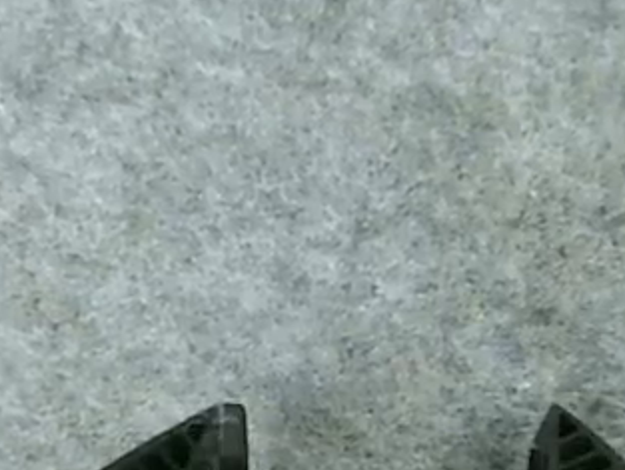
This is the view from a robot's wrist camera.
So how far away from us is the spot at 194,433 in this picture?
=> 11.6 cm.
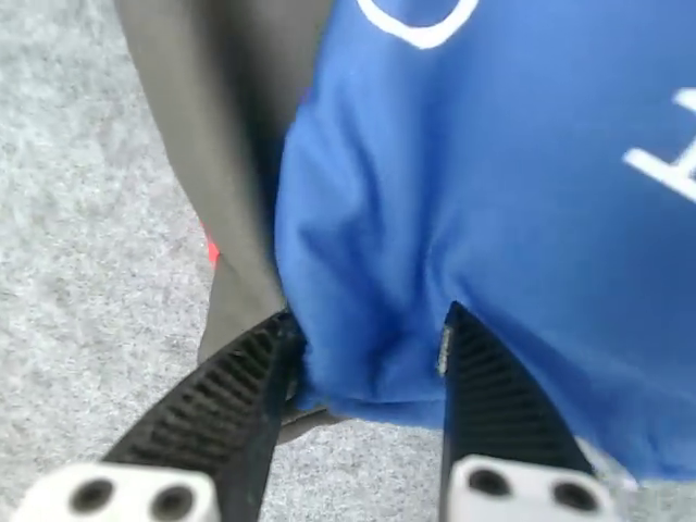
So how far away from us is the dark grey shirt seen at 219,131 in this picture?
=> 13.1 cm.
